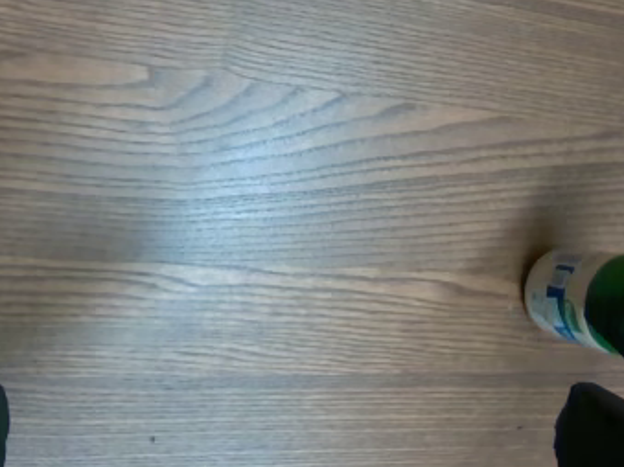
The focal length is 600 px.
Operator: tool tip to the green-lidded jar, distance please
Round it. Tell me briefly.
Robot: 37 centimeters from the fingertips.
